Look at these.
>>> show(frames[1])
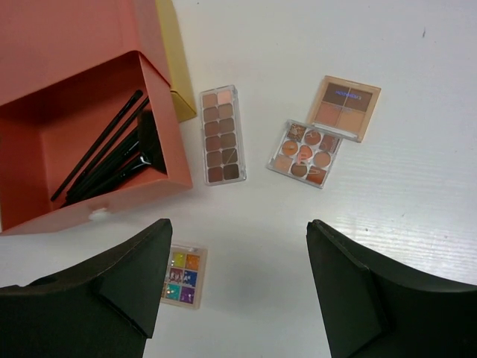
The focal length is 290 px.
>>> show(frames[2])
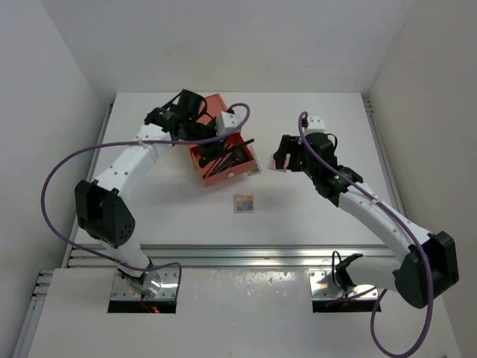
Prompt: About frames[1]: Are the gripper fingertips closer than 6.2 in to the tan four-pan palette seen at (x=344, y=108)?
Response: No

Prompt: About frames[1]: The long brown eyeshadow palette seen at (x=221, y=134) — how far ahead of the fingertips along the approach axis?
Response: 8.5 in in the pointing direction.

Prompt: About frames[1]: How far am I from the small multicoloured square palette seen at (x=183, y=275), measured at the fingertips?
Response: About 9.4 in straight-line.

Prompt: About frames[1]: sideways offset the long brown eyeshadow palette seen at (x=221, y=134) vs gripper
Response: 0.9 in to the left, more or less.

